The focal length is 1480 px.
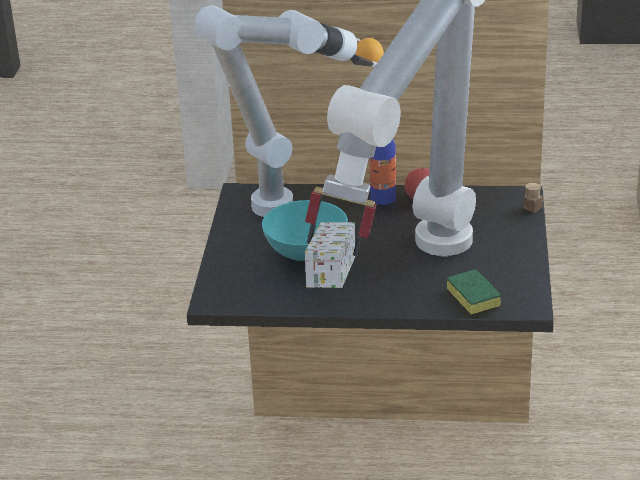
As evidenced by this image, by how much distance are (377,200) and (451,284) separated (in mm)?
396

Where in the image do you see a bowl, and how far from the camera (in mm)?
[293, 228], 3256 mm

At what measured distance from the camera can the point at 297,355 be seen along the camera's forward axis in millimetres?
4037

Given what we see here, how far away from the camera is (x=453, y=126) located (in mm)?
3050

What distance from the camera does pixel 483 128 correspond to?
3.616 meters

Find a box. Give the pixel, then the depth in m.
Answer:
(330, 255), 2.727 m

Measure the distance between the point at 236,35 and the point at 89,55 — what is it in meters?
3.313

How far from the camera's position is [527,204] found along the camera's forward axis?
130.50 inches

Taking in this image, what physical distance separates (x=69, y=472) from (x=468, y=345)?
1.131 metres

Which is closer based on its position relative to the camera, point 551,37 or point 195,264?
point 195,264

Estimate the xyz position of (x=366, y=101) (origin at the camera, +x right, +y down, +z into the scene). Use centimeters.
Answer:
(8.5, -25.4, 270.4)

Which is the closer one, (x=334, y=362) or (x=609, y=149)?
(x=334, y=362)

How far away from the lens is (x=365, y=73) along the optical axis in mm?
3564

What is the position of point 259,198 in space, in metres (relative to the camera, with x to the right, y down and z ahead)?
(-0.137, -0.094, 3.344)

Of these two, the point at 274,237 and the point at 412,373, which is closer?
the point at 274,237

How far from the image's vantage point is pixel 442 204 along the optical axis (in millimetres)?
3123

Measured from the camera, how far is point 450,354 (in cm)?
399.1

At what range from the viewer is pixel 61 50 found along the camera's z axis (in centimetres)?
629.8

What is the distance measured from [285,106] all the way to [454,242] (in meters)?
0.687
